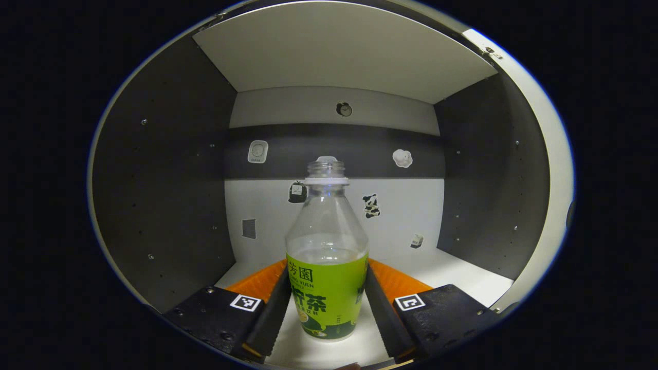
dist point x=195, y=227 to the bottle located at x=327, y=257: 20.7 centimetres.
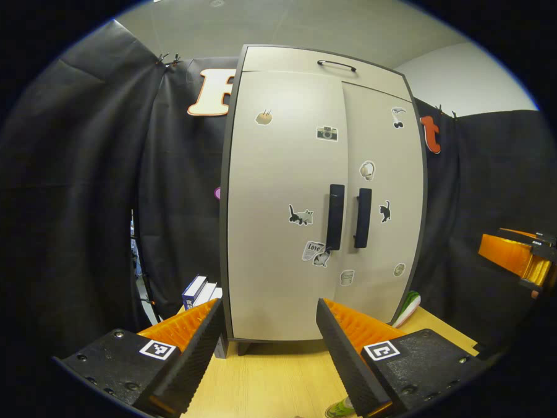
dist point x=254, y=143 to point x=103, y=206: 52.6 centimetres.
